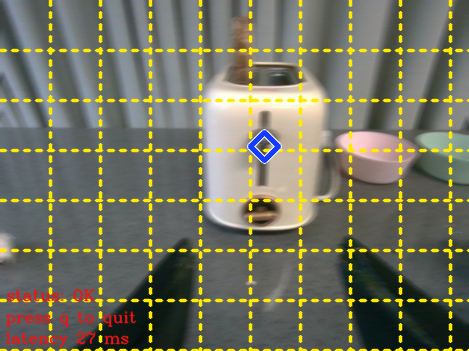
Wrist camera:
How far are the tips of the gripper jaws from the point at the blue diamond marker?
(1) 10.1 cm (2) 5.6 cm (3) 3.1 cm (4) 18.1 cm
(4) 18.1 cm
